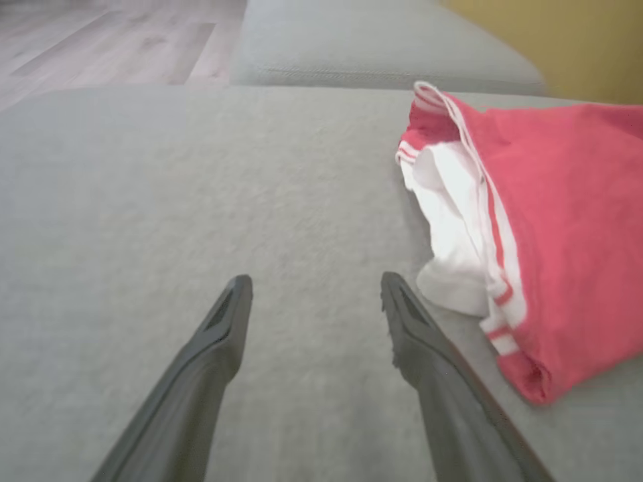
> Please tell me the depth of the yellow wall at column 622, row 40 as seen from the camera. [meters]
0.500
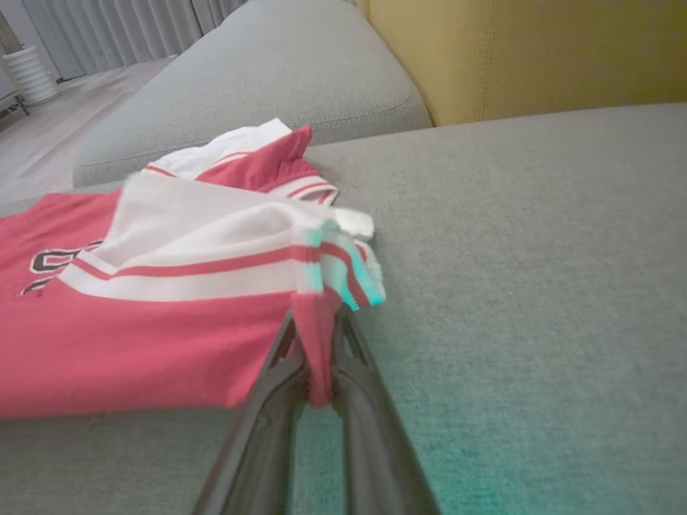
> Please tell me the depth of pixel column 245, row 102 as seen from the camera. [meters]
0.516
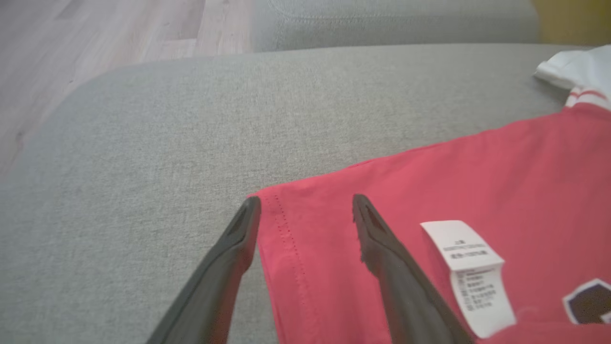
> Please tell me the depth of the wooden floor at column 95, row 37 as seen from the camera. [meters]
0.926
